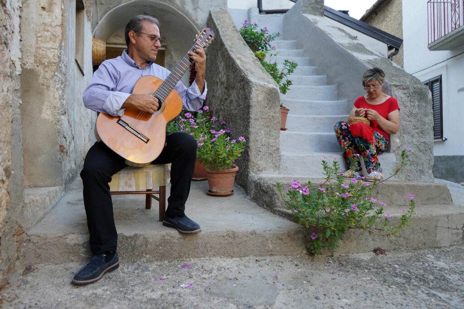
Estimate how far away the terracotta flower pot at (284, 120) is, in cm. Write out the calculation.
Edges: (284, 107), (284, 130)
True size ≈ 27.0 cm
Size in pixels = 130 - 107 = 23 px
Focal length ≈ 340 px
Depth = focal length * true size / size in pixels = 340 * 27.0 / 23 = 399.1 cm
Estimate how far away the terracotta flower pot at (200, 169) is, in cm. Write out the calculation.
Edges: (197, 159), (193, 180)
True size ≈ 23.5 cm
Size in pixels = sqrt((197 - 193)^2 + (180 - 159)^2) = 21 px
Depth = focal length * true size / size in pixels = 340 * 23.5 / 21 = 380.5 cm
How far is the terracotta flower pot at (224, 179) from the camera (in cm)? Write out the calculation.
Edges: (206, 170), (238, 170)
True size ≈ 29.1 cm
Size in pixels = 238 - 206 = 32 px
Depth = focal length * true size / size in pixels = 340 * 29.1 / 32 = 309.2 cm
